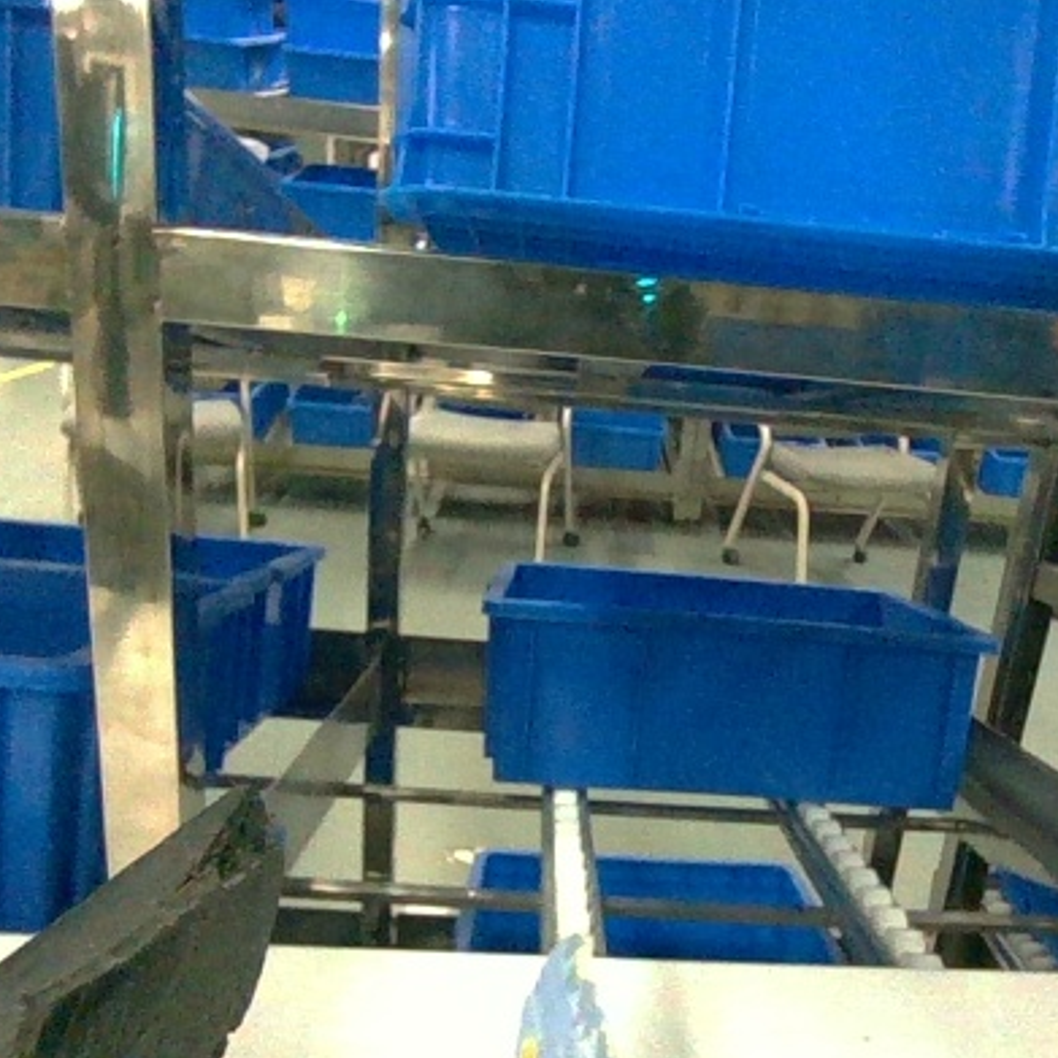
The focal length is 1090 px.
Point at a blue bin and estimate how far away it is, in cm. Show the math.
Location: (653, 680)
Endpoints: (487, 671), (970, 700)
Apparent size = sqrt((970 - 487)^2 + (700 - 671)^2) = 484 px
Real size: about 45.0 cm
Depth = focal length * real size / apparent size = 1090 * 45.0 / 484 = 101.3 cm
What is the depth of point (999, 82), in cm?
44.8
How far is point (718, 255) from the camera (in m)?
0.468
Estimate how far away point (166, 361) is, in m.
0.464
